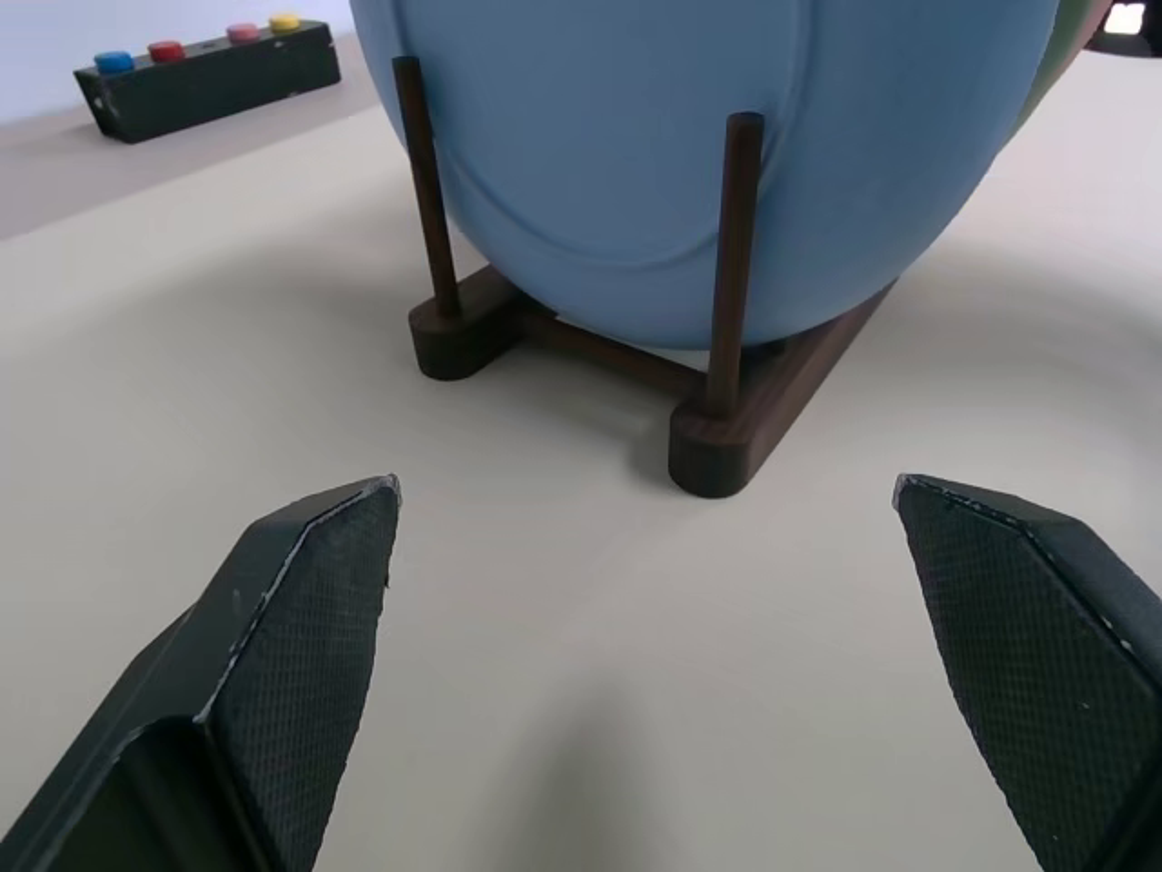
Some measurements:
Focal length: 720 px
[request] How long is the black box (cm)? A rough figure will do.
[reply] around 17 cm
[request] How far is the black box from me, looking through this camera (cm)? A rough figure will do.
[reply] around 49 cm
